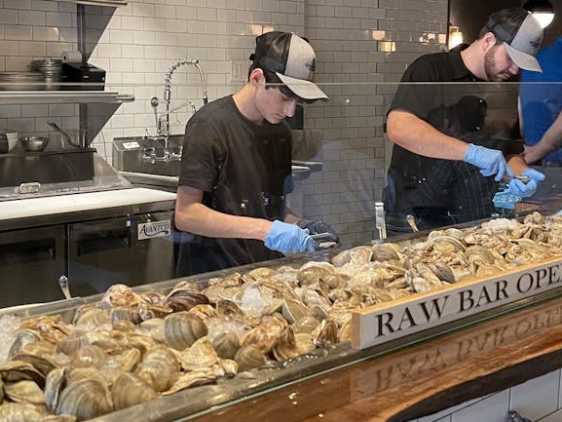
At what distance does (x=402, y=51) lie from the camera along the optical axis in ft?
22.1

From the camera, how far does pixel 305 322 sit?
1264mm

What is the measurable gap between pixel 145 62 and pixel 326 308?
13.3ft

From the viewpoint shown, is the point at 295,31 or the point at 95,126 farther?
the point at 295,31

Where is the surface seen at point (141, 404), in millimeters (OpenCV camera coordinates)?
(-170, 235, 993)

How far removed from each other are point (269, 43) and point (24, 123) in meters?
1.42

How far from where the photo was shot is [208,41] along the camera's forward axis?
216 inches

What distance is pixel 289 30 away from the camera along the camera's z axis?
591 centimetres

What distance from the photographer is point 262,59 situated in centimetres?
193

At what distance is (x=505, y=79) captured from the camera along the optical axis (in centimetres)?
275

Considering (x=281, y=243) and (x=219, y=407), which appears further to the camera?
(x=281, y=243)

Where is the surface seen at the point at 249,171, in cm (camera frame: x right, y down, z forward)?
(-7, -9, 183)

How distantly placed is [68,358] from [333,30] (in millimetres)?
5578

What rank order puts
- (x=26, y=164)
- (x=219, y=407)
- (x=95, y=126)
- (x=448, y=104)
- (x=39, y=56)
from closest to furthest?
(x=219, y=407)
(x=95, y=126)
(x=448, y=104)
(x=26, y=164)
(x=39, y=56)

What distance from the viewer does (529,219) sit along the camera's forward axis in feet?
7.07

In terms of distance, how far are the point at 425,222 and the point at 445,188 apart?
0.13 meters

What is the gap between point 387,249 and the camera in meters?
1.68

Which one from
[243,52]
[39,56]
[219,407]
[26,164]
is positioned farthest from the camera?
[243,52]

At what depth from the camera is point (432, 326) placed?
1.35m

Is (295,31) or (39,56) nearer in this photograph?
(39,56)

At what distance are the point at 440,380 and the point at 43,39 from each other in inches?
158

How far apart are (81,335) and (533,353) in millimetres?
707

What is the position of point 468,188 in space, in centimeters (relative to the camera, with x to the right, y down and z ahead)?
(50, -6, 217)
